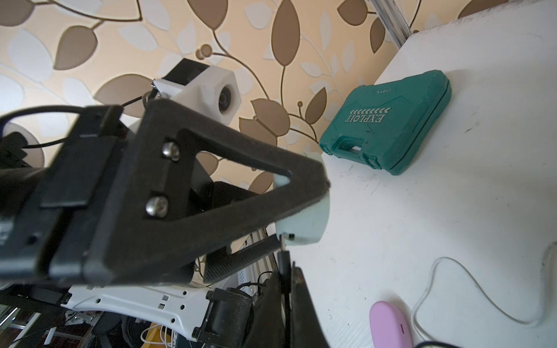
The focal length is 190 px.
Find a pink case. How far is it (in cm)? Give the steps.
Position in the image: (391, 335)
Opposite edges: (370, 328), (406, 322)
Apparent size = sqrt((406 - 370)^2 + (328 - 322)^2) = 36 px
Physical size: about 4.4 cm
Depth = focal length * physical size / apparent size = 190 * 4.4 / 36 = 23.2 cm
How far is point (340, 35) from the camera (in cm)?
57.1
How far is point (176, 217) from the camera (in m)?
0.07
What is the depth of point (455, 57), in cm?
39.7
